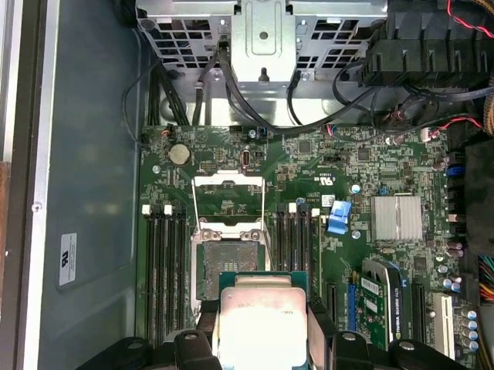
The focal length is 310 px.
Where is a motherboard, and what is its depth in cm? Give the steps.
Position in the image: (352, 213)
Opposite edges: (138, 238), (455, 250)
Span in pixels = √((455 - 138)² + (250 - 238)²) = 317 px
Actual span ≈ 30.3 cm
Depth = focal length × actual span / span in pixels = 310 × 30.3 / 317 = 29.6 cm
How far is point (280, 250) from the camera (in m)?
0.290
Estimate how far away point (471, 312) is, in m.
0.282
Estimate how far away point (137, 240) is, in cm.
29.5
